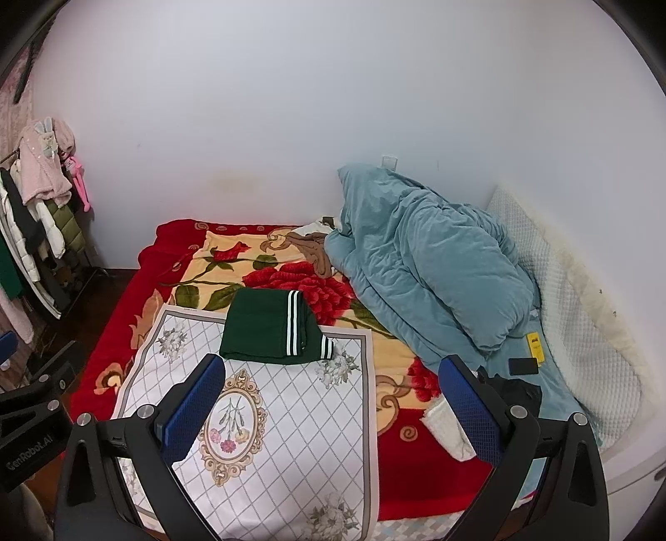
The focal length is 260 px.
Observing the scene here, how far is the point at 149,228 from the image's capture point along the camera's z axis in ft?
4.519

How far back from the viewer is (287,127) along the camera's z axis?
103.8 centimetres

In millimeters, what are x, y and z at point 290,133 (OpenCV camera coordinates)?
(-184, -695, 1060)

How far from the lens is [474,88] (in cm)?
84.7

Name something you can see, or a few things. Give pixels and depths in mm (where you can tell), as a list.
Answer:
- blue quilt [428, 266]: 751 mm
- clothes rack [30, 232]

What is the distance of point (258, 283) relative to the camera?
3.565 feet

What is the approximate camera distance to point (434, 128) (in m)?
1.017

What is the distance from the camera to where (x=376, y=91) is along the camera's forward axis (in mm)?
919

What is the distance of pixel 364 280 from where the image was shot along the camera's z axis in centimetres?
96.8

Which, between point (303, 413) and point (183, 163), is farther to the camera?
point (183, 163)

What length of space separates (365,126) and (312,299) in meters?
0.830

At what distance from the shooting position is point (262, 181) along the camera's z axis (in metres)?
1.225

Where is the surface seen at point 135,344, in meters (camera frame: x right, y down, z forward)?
(-0.775, 0.256, 0.784)

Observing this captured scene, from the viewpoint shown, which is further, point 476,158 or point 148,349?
point 476,158

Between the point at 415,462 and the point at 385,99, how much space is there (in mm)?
1419

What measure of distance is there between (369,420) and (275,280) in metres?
0.694

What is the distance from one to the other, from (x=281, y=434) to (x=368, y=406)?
11.08 inches
